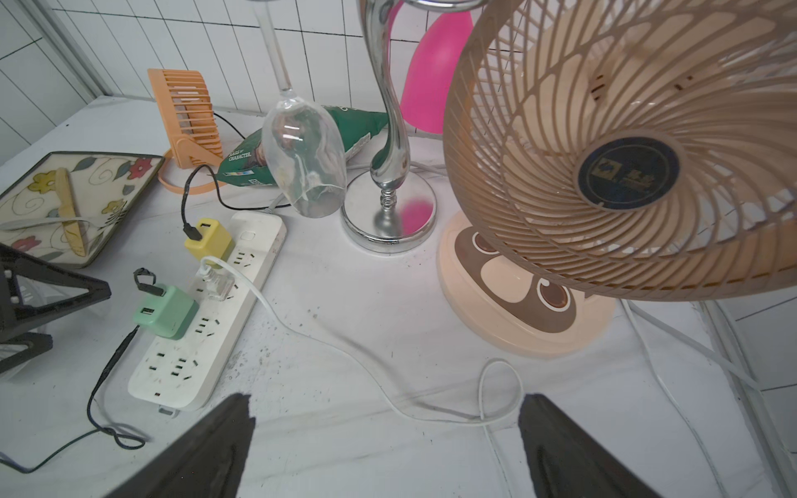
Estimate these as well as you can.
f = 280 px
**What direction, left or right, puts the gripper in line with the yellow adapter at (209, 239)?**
Left

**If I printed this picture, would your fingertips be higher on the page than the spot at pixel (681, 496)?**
Yes

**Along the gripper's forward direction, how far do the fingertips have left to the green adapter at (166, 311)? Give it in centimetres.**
15.6 cm

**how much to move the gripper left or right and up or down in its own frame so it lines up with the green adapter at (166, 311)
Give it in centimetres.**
22.3 cm left and 8.7 cm down

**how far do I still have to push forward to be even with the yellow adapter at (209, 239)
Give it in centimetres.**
22.5 cm

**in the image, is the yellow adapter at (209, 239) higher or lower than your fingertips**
Higher

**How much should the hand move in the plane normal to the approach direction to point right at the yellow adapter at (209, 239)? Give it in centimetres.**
21.0 cm left and 4.5 cm down

